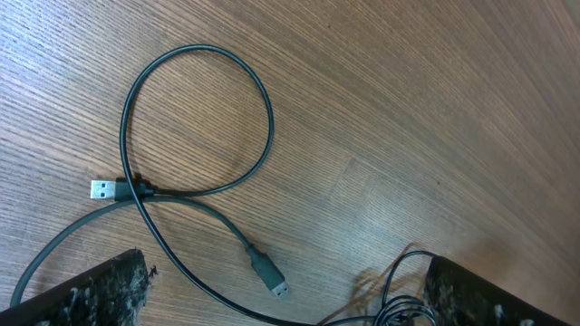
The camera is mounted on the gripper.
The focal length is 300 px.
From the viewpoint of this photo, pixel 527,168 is 0.36 meters away.
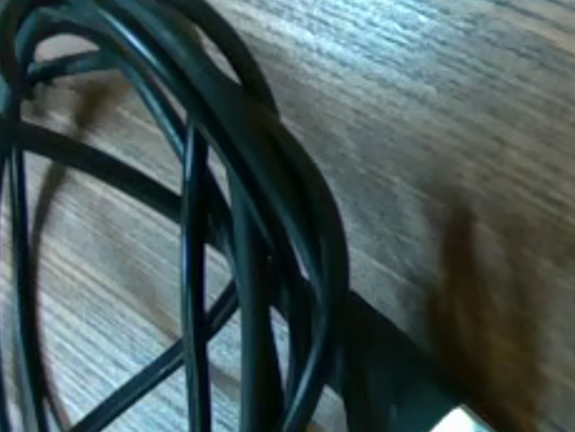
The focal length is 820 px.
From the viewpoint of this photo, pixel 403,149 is 0.14 meters away.
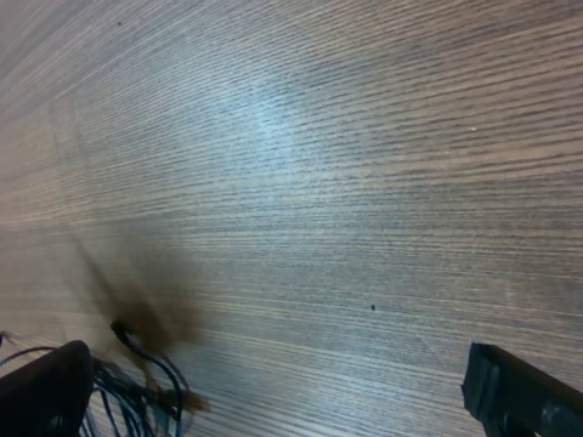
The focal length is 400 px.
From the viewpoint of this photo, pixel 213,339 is 0.26 meters away.
